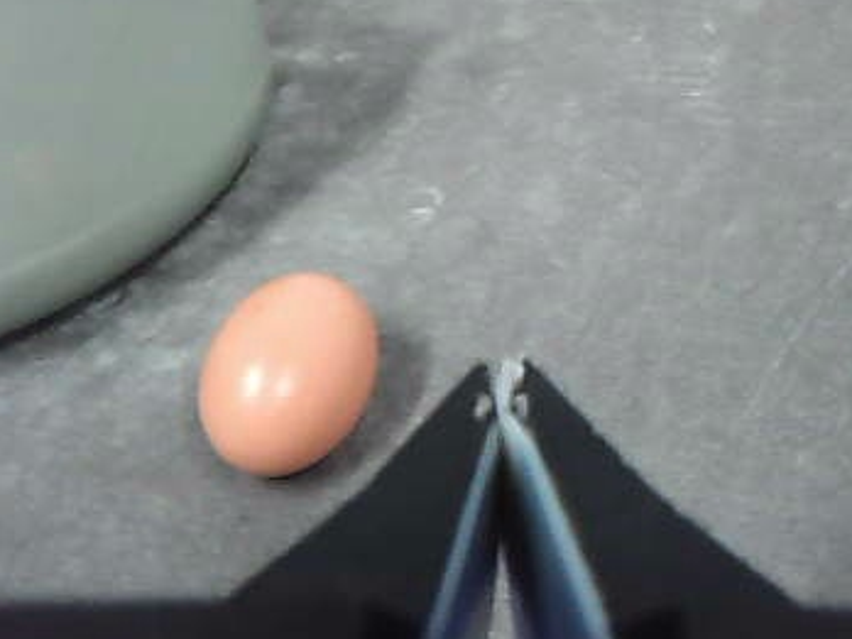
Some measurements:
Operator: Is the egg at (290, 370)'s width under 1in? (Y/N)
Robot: N
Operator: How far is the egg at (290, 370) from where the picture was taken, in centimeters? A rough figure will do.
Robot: Depth: 28cm.
